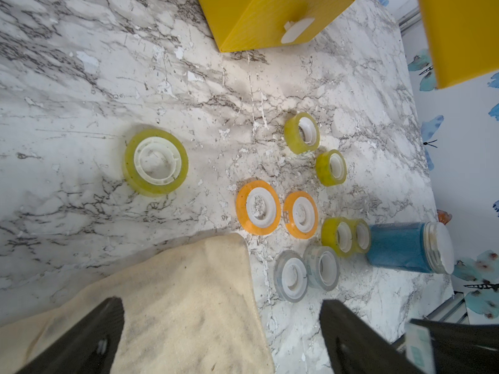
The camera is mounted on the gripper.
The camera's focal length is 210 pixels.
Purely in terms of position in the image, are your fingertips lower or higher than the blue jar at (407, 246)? In the image, the fingertips appear lower than the blue jar at (407, 246).
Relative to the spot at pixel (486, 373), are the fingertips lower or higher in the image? In the image, the fingertips appear higher than the spot at pixel (486, 373).
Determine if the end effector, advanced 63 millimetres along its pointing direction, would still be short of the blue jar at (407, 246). yes
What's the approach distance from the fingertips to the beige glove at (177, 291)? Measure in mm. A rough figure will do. 50 millimetres in the pointing direction.
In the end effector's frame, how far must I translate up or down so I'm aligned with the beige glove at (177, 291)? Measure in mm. It's 51 millimetres down.
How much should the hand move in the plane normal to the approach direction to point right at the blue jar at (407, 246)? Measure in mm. It's 246 millimetres right and 101 millimetres down in the gripper's frame.
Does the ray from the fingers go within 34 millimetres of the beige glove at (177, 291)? no
